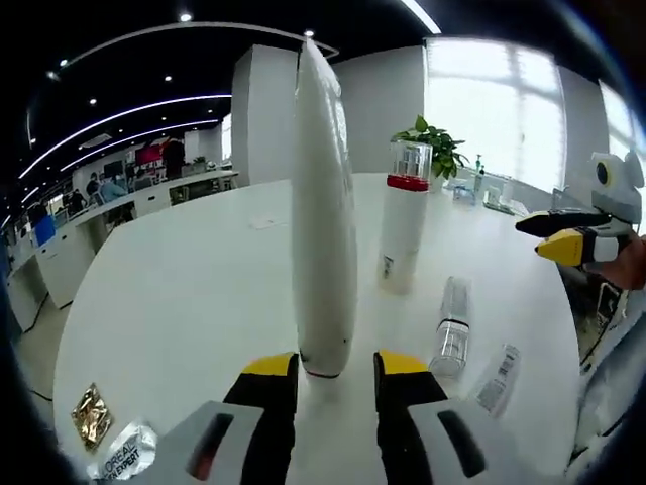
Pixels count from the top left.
(1) What distance separates the surface at (x=219, y=313) from the camera, in cm? Leave out the unit.
Solution: 19.6
(2) i need the depth for the surface at (x=350, y=414)
I need it in cm. Leave out the unit.
Solution: 11.2
(3) Can you tell how far the surface at (x=291, y=317) is from the camera, in cm? Leave out the unit.
Solution: 20.0
